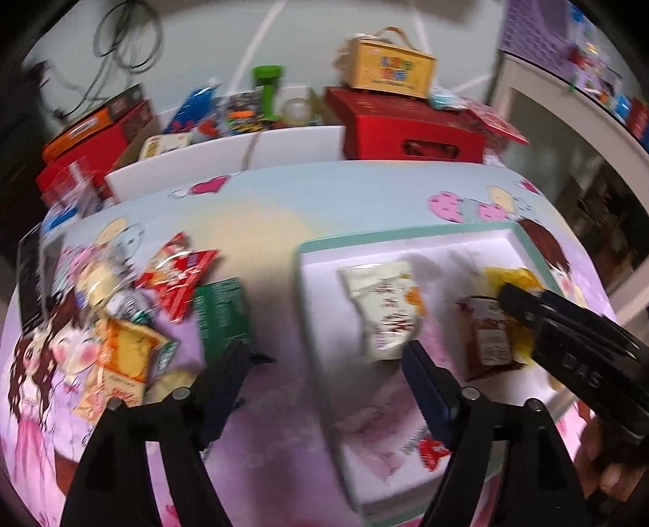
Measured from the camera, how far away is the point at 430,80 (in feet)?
1.404

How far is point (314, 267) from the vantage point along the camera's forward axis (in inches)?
9.06

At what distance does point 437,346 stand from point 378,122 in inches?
15.33

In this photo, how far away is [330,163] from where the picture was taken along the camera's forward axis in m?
0.340

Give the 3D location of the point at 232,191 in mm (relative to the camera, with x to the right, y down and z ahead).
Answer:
(-117, -113, 293)

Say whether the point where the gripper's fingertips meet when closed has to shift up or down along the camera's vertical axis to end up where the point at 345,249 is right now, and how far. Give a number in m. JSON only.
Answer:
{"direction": "up", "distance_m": 0.062}

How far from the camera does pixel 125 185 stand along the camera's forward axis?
30.0 cm

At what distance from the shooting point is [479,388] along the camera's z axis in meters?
0.170

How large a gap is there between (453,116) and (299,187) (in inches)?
18.54

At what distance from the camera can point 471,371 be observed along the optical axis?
16.6cm

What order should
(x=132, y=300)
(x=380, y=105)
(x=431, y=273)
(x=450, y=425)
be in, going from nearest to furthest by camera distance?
1. (x=450, y=425)
2. (x=132, y=300)
3. (x=431, y=273)
4. (x=380, y=105)

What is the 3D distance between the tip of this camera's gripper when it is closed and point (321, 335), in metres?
0.066

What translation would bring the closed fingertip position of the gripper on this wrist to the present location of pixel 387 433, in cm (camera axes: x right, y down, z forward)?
(4.1, 6.3, 0.2)

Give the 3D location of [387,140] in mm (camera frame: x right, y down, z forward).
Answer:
(119, -254, 397)

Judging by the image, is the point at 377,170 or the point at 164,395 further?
the point at 377,170

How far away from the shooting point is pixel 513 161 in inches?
31.04

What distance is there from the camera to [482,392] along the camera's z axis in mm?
168

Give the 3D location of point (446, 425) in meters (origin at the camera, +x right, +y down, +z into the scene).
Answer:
(0.040, 0.047, 0.063)

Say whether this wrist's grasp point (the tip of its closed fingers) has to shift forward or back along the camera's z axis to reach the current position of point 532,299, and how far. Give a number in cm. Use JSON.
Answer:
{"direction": "back", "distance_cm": 2.4}

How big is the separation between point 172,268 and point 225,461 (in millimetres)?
159

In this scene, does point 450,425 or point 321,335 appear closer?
point 450,425

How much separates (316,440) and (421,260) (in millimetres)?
194

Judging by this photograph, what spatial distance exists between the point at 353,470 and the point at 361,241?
0.193m

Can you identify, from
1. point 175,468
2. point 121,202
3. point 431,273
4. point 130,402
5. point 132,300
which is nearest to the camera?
point 175,468

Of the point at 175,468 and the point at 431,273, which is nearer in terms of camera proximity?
the point at 175,468

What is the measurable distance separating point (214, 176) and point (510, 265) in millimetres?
446

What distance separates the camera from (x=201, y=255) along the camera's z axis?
19.6 centimetres
